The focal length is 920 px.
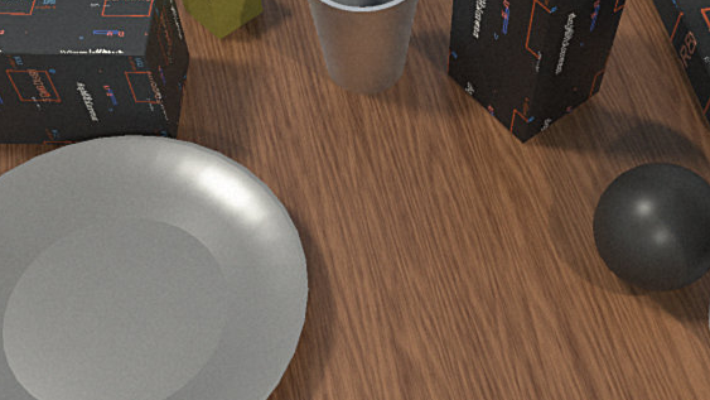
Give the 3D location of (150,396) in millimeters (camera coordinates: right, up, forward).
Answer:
(-100, -97, 457)

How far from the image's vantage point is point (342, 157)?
0.537m

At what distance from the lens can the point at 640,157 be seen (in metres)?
0.531

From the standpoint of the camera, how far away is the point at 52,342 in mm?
475

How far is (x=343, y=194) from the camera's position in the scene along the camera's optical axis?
523 mm

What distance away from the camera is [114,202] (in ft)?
1.692

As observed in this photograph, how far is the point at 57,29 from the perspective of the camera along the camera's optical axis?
490 millimetres

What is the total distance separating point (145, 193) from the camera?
516mm

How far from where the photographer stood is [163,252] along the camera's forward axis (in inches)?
19.73

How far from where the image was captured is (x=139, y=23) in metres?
0.491

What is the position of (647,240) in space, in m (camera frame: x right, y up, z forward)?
(0.142, -0.019, 0.436)

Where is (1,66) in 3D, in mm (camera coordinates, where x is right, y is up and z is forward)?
(-182, 69, 491)
